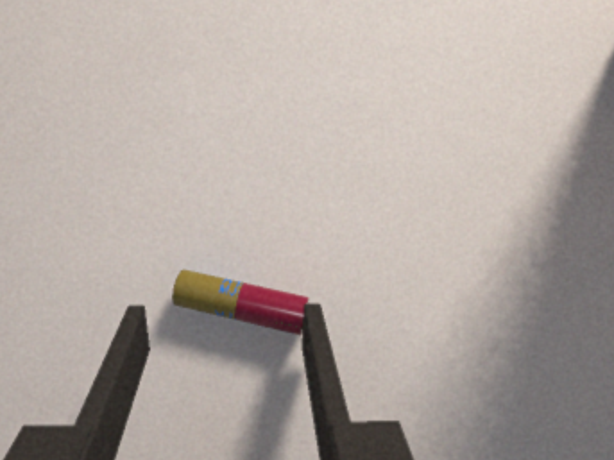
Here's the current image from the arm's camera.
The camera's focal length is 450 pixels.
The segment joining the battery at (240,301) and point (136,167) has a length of 7.9cm.
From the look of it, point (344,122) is 19.0cm from the camera.
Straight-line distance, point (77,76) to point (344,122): 12.7cm.
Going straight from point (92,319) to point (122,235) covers 3.6cm.
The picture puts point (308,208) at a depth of 18.3cm.
